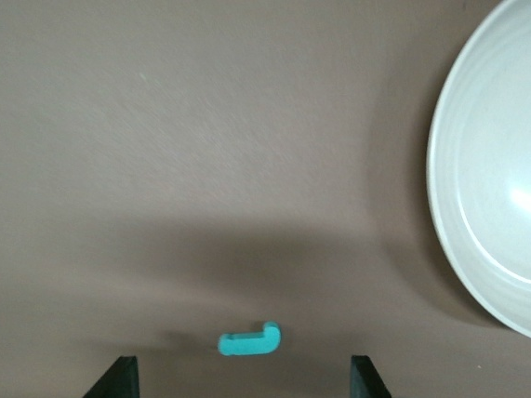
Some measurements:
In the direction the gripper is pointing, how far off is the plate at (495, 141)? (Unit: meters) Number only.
0.045
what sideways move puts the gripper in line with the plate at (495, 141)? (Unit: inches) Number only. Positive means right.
5.4
